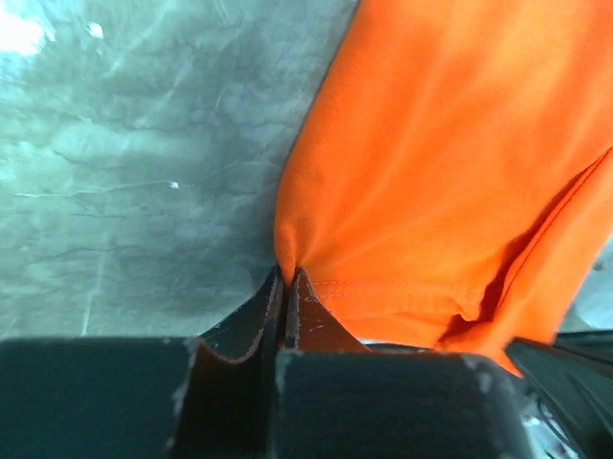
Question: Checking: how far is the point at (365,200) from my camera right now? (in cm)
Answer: ~14.1 cm.

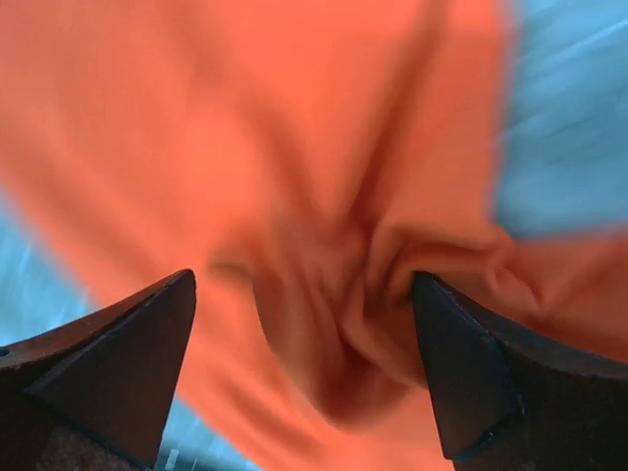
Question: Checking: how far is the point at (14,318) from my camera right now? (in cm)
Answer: ~23.2 cm.

